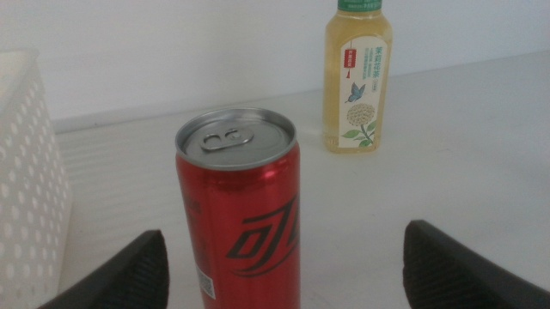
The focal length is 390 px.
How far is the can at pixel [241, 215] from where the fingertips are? 4.9 centimeters
